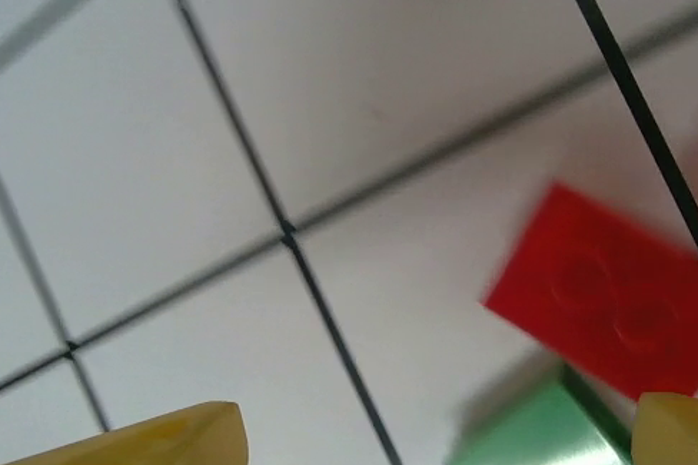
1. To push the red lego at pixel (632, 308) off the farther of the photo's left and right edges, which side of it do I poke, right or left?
right
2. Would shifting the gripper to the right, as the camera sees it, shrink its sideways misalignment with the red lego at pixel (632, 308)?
yes
